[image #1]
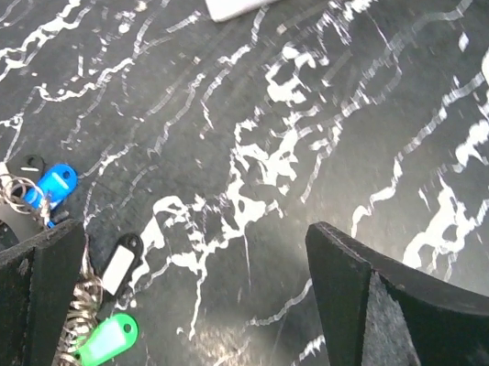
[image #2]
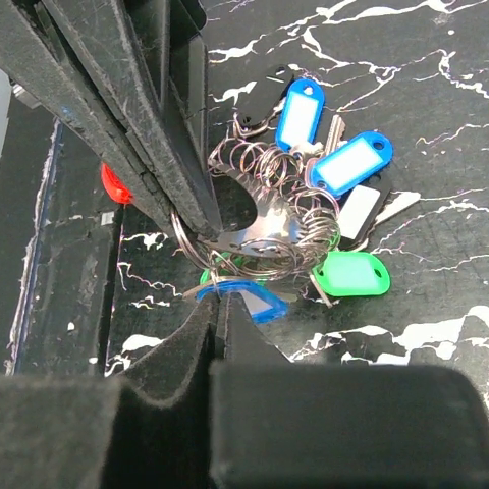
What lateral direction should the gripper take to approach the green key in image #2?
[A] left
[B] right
[B] right

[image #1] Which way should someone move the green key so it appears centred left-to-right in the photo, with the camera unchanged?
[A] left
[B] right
[B] right

